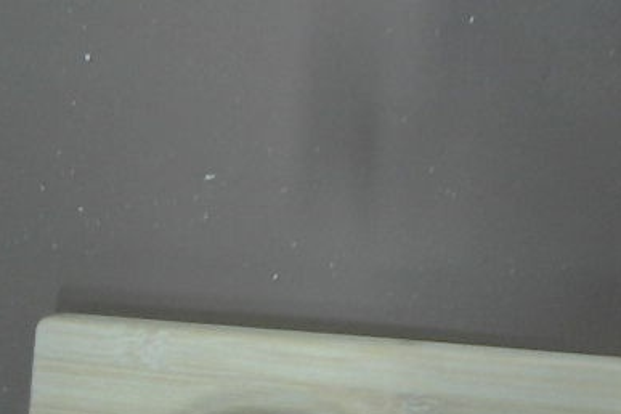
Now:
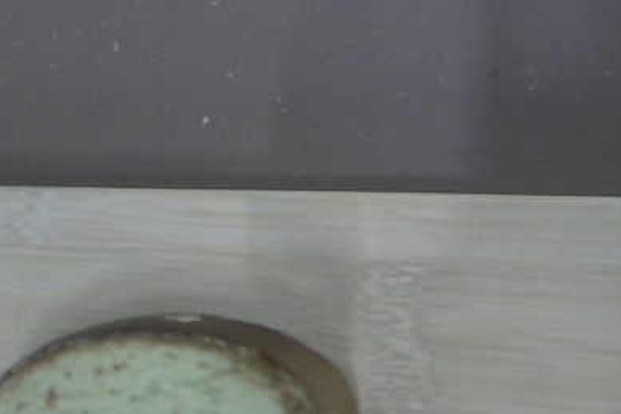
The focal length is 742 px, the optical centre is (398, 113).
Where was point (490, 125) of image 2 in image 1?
[482, 296]
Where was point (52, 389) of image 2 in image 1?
out of view
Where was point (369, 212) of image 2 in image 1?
[401, 359]
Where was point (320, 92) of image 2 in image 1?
[361, 262]
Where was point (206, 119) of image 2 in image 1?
[275, 276]
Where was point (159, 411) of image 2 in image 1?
out of view
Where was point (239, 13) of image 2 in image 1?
[302, 199]
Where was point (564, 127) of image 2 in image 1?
[532, 301]
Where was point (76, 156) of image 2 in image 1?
[174, 296]
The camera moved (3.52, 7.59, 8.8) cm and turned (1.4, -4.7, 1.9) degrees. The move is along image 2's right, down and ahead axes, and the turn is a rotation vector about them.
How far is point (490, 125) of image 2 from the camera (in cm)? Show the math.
Match in image 1: (482, 296)
Lens distortion: small
With the camera's turn undone = (482, 296) rotated by (-1.4, 4.7, -1.9) degrees = (552, 314)
Shift in y = 314 − 125 = 189 px
Pixels from centre = 314 − 113 = 201 px
Depth = (focal length × move down − pixels from centre × move ahead) / shift = (742 × 7.59 − 201 × 8.8) / 189 = (5631.78 − 1768.8) / 189 = 3862.98 / 189 = 20.4 cm
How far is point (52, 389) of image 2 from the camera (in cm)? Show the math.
Match in image 1: out of view, so can't triangulate
Estimated depth ≈ 18.8 cm
